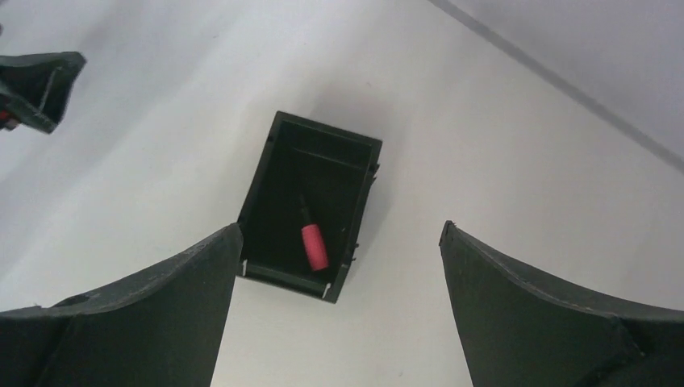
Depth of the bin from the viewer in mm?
~374 millimeters
